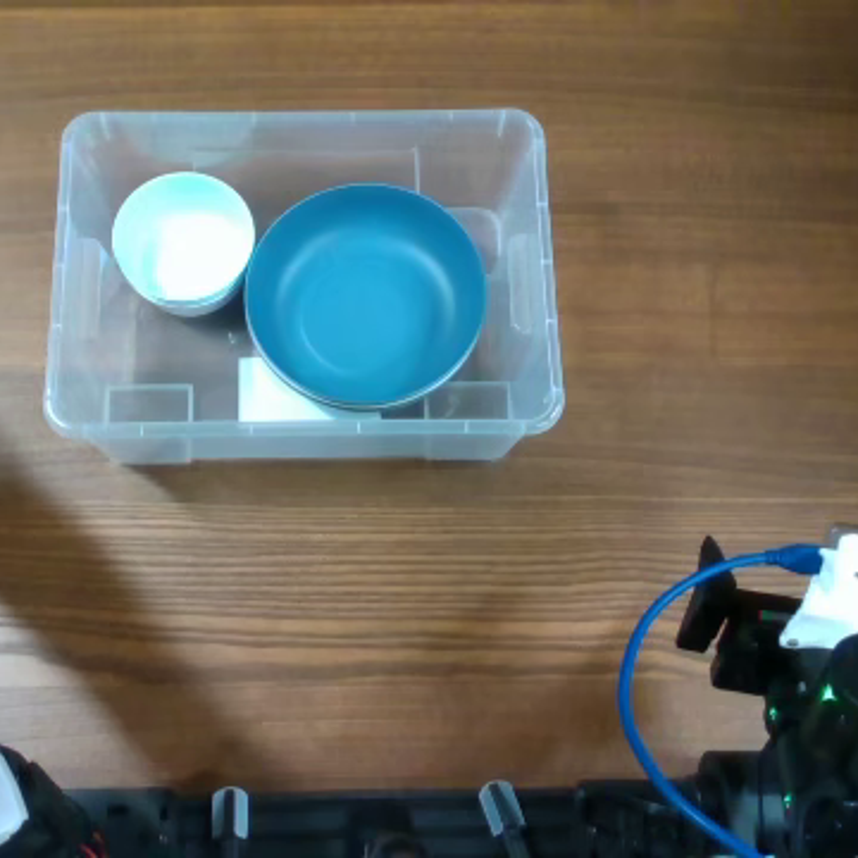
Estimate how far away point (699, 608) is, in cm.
68.7
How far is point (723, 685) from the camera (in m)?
0.698
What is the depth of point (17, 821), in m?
0.668
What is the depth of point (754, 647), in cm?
67.2
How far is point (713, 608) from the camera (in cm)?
68.5
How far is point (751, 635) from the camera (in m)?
0.666
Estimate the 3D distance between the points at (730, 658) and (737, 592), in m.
0.043
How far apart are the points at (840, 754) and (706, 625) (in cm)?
14.1
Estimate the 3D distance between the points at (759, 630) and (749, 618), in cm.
0.9
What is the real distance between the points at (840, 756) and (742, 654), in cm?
11.8
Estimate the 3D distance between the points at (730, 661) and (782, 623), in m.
0.043
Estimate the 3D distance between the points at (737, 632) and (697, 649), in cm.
5.8
